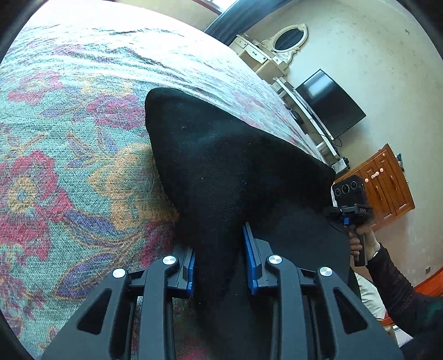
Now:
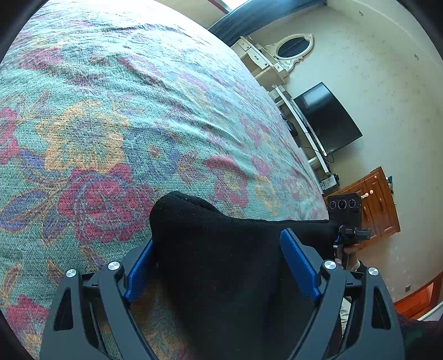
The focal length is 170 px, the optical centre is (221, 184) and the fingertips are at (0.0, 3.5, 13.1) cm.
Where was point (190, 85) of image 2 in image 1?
[184, 67]
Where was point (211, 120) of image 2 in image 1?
[201, 86]
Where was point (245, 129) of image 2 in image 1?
[236, 98]
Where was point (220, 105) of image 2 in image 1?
[211, 80]
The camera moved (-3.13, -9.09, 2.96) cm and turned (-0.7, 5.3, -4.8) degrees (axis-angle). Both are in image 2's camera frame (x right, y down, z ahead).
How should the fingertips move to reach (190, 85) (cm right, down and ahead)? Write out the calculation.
Match in image 1: (184, 67)
Lens distortion: too large to triangulate
Depth by eye ≈ 24.6 cm
Right of the camera ≈ -5.2 cm
Down from the camera ≈ -16.7 cm
From the fingertips = (right, down, depth) − fingertips = (-5.2, -16.7, 24.6) − (0.0, 3.5, 13.1) = (-5.2, -20.2, 11.5) cm
Between the fingers? no
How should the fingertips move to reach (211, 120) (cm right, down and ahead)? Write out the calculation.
Match in image 1: (201, 86)
Lens distortion: too large to triangulate
Depth by eye ≈ 23.7 cm
Right of the camera ≈ -1.5 cm
Down from the camera ≈ -9.5 cm
From the fingertips = (right, down, depth) − fingertips = (-1.5, -9.5, 23.7) − (0.0, 3.5, 13.1) = (-1.5, -13.0, 10.6) cm
Between the fingers? no
